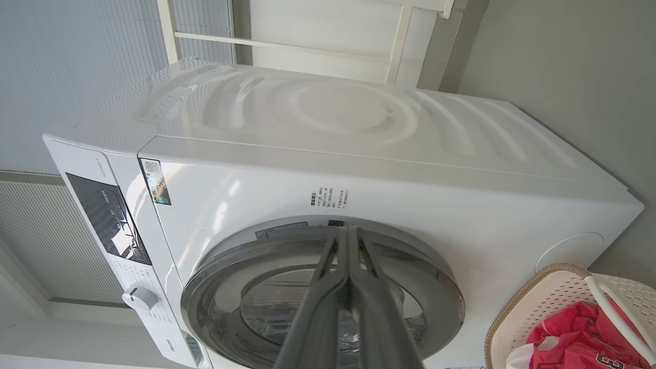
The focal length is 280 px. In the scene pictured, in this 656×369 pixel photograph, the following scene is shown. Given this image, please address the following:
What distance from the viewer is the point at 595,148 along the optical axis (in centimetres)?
50.8

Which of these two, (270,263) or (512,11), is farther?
(512,11)

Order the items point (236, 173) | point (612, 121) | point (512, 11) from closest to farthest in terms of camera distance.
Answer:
1. point (236, 173)
2. point (612, 121)
3. point (512, 11)

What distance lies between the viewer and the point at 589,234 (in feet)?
1.328

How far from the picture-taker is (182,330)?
53.0 centimetres

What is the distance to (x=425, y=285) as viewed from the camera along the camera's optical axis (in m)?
0.406

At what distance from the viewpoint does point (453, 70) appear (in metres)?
1.085

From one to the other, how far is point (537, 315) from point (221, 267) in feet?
1.820

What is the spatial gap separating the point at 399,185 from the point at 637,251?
420 mm

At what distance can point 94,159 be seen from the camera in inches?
14.35

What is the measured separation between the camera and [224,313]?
48.5 cm

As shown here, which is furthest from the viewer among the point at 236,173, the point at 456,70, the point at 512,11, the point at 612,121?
the point at 456,70

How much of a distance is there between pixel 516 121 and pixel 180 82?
74.9cm

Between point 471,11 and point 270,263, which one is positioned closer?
point 270,263

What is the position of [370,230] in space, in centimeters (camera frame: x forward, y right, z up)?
(38.0, 5.9, -6.4)

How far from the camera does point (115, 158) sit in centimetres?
36.2

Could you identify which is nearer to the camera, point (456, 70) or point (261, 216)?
point (261, 216)

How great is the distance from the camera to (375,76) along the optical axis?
1.293 meters

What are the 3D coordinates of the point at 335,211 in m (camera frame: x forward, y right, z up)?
(0.387, 0.010, -0.038)

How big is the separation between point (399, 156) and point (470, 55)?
2.784 ft

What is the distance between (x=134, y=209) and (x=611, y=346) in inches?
28.85

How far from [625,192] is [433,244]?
1.055 ft

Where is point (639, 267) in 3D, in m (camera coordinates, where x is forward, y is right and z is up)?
(0.394, 0.499, -0.129)
